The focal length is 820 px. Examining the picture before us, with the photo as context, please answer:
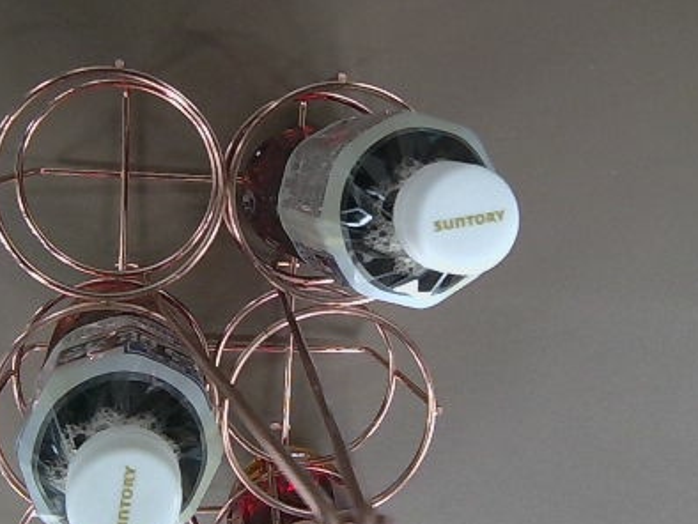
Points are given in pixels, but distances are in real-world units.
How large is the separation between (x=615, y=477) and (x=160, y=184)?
0.993 feet

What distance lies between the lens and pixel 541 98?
43.6 cm

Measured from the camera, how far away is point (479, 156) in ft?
0.871

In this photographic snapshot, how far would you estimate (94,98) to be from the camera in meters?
0.403

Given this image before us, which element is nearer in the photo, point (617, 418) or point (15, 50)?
point (15, 50)

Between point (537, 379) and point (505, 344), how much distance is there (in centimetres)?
2.8

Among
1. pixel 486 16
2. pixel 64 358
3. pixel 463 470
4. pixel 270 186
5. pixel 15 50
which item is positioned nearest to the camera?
pixel 64 358

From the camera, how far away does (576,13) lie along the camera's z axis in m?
0.430

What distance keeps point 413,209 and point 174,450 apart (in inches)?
3.99

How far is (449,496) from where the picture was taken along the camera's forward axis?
1.540ft

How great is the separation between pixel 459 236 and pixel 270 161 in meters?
0.166

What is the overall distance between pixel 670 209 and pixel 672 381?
0.097 metres

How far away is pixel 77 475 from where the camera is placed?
0.211 metres

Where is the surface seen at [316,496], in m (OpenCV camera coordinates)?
(-0.006, 0.044, 0.155)

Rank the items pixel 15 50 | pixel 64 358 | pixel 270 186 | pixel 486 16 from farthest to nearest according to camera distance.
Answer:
pixel 486 16
pixel 15 50
pixel 270 186
pixel 64 358

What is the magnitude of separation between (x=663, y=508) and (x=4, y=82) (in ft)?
1.410

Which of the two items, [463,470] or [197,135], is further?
[463,470]

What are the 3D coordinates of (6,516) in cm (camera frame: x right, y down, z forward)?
(-18.4, 13.7, 43.5)

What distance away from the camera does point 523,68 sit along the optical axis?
1.416 ft

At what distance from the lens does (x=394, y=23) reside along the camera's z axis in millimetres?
418

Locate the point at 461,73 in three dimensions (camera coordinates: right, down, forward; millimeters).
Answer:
(58, -97, 427)

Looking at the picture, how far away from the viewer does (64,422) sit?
24.2cm

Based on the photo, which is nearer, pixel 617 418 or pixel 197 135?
pixel 197 135
